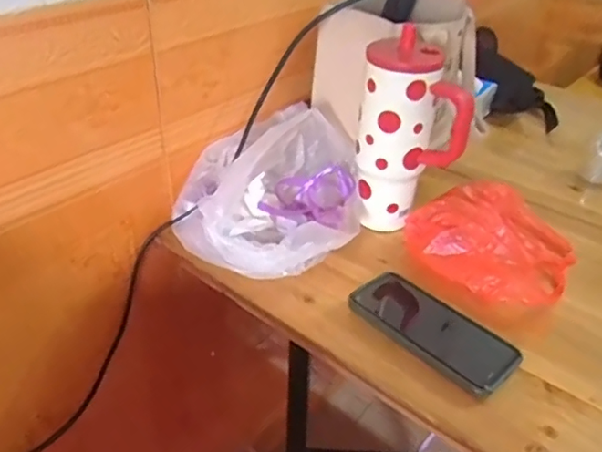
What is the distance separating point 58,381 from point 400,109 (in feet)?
1.652

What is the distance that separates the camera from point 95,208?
62.7 centimetres

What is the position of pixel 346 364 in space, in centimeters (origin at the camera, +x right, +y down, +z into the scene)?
(4.2, 13.1, 53.3)

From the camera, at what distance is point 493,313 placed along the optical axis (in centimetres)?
58.4

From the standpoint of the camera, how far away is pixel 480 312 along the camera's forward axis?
0.586 m

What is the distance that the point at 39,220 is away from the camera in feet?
1.905

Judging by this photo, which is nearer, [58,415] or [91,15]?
[91,15]

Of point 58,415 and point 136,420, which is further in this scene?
point 136,420

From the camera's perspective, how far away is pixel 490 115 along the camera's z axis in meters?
1.000

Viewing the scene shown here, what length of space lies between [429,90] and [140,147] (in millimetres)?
325

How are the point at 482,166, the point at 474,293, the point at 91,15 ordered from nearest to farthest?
the point at 91,15, the point at 474,293, the point at 482,166

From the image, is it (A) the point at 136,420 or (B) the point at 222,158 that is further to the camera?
(A) the point at 136,420

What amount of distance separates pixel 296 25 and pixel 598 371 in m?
0.527

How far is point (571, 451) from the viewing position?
464 millimetres

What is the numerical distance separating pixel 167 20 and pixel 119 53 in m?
0.068

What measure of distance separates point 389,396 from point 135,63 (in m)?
0.414

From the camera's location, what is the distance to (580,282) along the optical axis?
646 mm

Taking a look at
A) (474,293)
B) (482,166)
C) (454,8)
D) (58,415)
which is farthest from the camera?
(482,166)

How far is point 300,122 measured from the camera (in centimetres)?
69.9

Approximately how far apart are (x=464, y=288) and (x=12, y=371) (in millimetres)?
497

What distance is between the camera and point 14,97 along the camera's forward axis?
49.9 centimetres

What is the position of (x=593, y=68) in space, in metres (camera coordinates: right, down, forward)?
(1.110, -0.597, 2.155)

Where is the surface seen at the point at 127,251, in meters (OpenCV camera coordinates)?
(-0.209, 0.031, 0.684)
